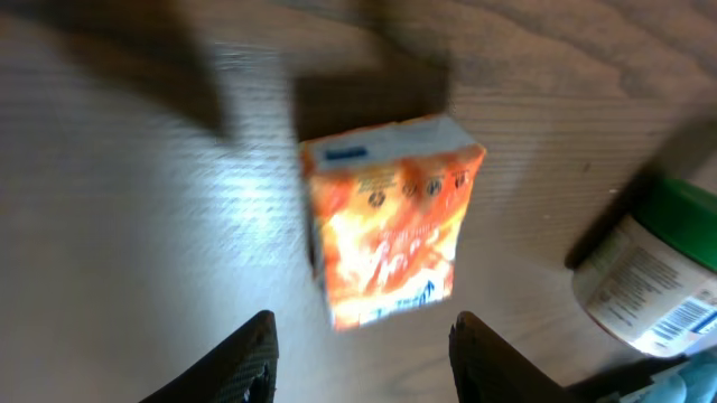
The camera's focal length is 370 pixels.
Looking from the camera, where would a wedge on the green-lidded jar stop it from drifting sideways into the packet located at (389, 174), right or left?
[A] left [B] right
A
In the OpenGL convention, where the camera looks down the negative z axis, which object has the more negative z value, the packet located at (389, 174) or the green-lidded jar?
[A] the packet [B] the green-lidded jar
B
To start with the rightmost of the two items in the image, which should the arm pick up, the packet located at (389, 174) or the green-lidded jar?
[A] the packet [B] the green-lidded jar
B
Advising a photographer using on-camera flash on two matching objects: which risks being overexposed, the packet located at (389, 174) or the green cap located at (676, 212)?
[A] the green cap [B] the packet
B
